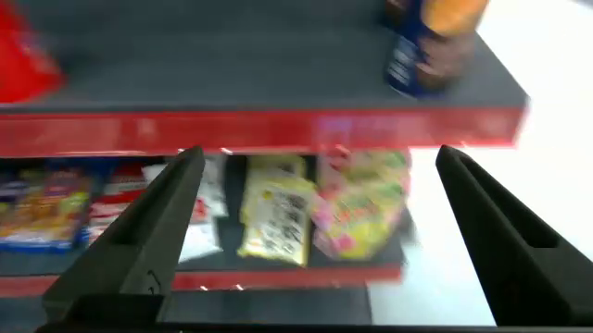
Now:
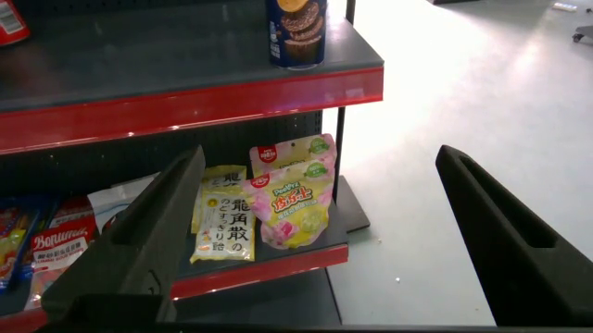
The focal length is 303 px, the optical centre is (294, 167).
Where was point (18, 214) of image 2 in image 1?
[81, 175]
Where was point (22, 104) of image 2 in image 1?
[106, 103]
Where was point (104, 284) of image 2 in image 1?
on the gripper
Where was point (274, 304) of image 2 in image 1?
[306, 295]
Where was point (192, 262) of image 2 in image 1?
[242, 255]
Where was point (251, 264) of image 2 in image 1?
[296, 269]
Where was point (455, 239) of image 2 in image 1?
hidden
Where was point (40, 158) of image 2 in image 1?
hidden
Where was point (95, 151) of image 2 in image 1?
hidden
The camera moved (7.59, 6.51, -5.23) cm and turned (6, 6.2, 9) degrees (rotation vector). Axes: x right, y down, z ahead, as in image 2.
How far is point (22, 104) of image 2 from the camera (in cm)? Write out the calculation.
In image 1: (106, 103)
Lens distortion: small
Without the rotation = (106, 103) rotated by (-6, -6.2, -9) degrees = (54, 166)
Disparity in y = 166 - 104 = 62 px
Pixels from centre = 166 - 167 = -1 px
Depth = (focal length * move down - pixels from centre * move ahead) / disparity = (303 * 6.51 - (-1) * (-5.23)) / 62 = (1972.53 - 5.23) / 62 = 1967.3 / 62 = 31.7 cm
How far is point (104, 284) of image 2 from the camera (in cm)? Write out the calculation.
In image 1: it moves with the camera, so can't triangulate
Depth: about 6.6 cm
